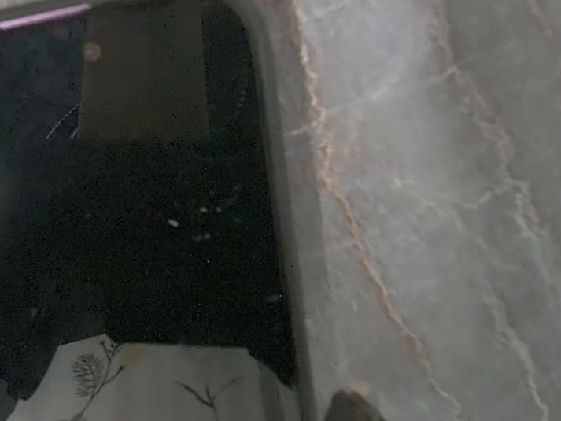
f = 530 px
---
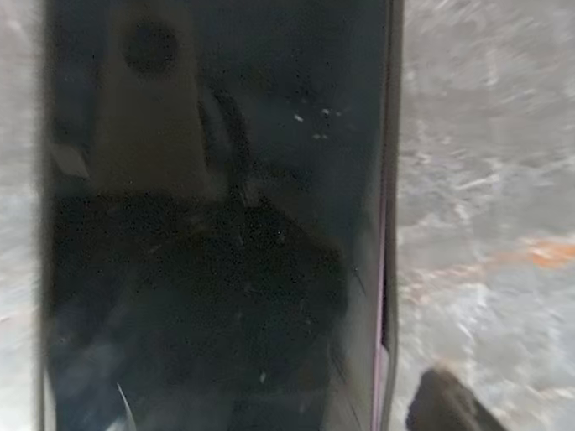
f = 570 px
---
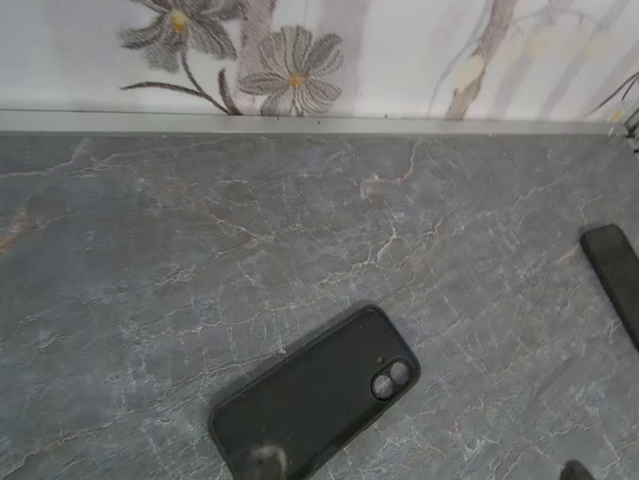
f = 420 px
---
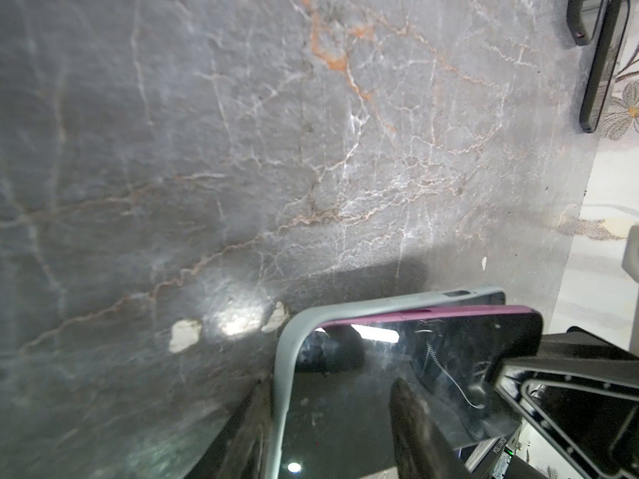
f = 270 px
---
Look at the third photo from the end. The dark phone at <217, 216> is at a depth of 12.4 centimeters.
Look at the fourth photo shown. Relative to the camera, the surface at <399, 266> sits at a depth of 13.8 centimeters.
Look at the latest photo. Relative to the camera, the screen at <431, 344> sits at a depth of 11.7 centimeters.
